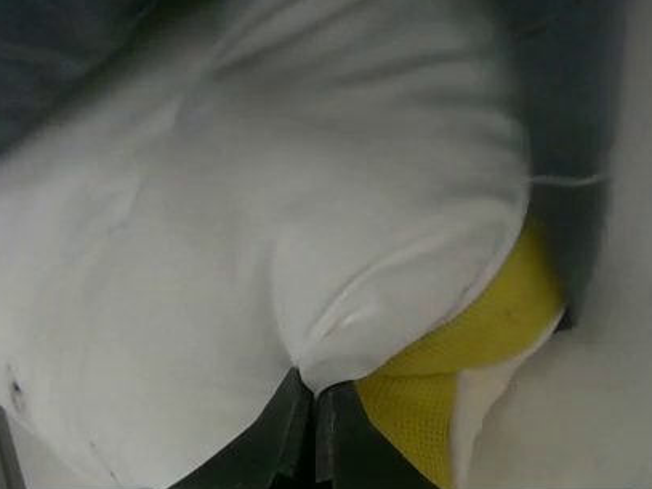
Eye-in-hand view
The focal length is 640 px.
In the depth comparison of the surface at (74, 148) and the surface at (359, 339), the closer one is the surface at (359, 339).
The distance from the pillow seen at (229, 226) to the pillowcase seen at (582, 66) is 12.5 cm.
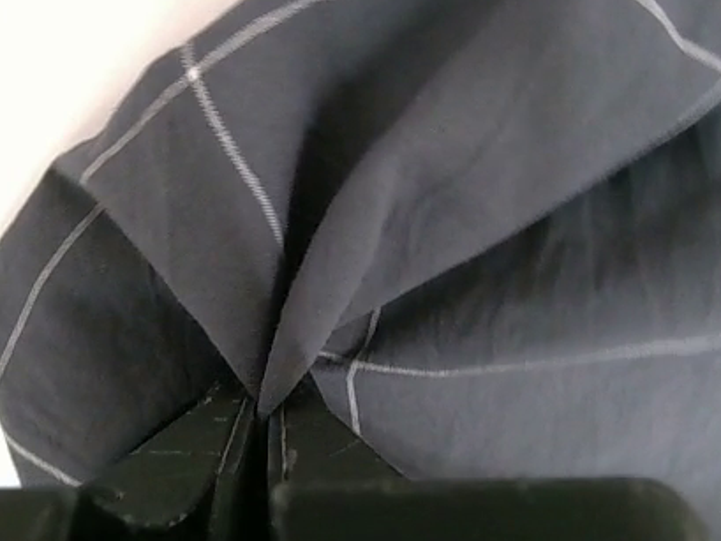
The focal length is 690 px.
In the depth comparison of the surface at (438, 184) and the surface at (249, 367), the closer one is the surface at (249, 367).
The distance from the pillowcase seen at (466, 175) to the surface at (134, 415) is 8.6 cm.
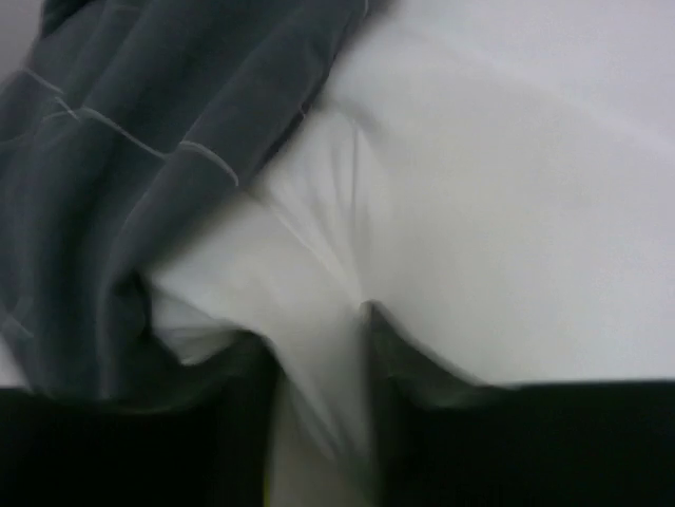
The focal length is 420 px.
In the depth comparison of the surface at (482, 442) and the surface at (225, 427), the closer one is the surface at (482, 442).
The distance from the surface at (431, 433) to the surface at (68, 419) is 3.9 cm.
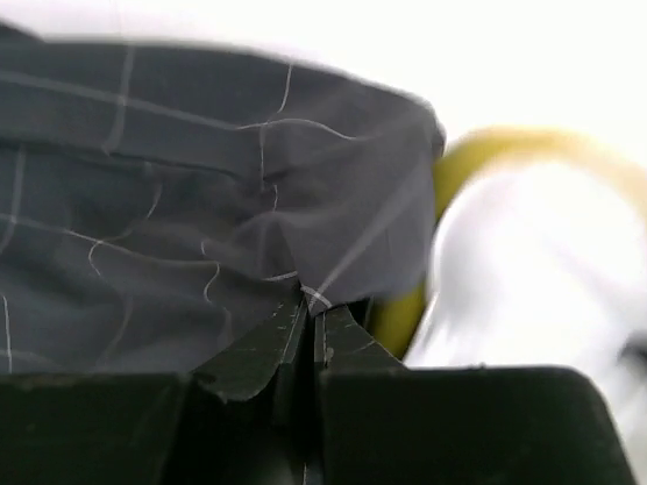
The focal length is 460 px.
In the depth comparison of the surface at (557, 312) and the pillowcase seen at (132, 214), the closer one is the surface at (557, 312).
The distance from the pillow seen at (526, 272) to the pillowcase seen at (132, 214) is 18.5 cm.
